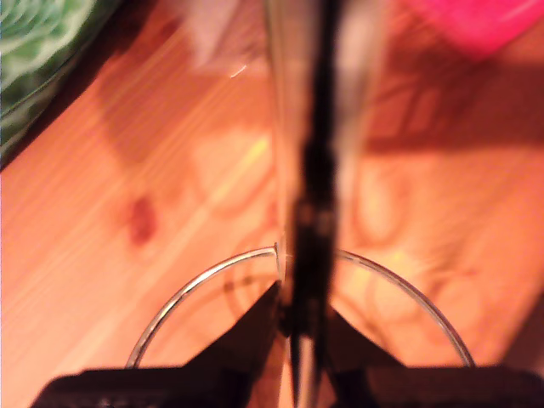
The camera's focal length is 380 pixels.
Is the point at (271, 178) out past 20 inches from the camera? no
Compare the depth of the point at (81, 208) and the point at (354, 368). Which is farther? the point at (81, 208)
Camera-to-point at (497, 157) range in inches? approximately 9.4 inches
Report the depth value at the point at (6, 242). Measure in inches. approximately 9.0 inches
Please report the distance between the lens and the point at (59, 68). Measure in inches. approximately 8.8 inches
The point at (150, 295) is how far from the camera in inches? approximately 8.7 inches
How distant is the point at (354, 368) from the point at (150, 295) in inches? approximately 6.6 inches
